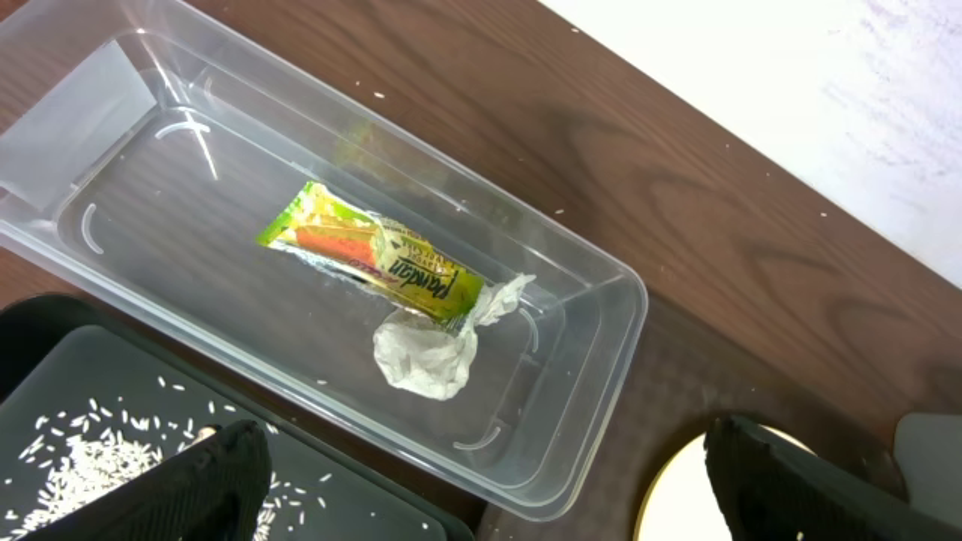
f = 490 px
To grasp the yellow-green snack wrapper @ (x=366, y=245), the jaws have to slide left.
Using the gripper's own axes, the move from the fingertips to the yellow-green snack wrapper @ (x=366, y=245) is 7.2 centimetres to the left, 4.6 centimetres down and 20.6 centimetres forward.
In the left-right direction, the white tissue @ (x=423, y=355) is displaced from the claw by 3.5 centimetres to the left.
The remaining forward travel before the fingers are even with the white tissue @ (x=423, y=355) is 16.3 centimetres.
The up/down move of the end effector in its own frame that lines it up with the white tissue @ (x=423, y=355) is 9.7 centimetres down.
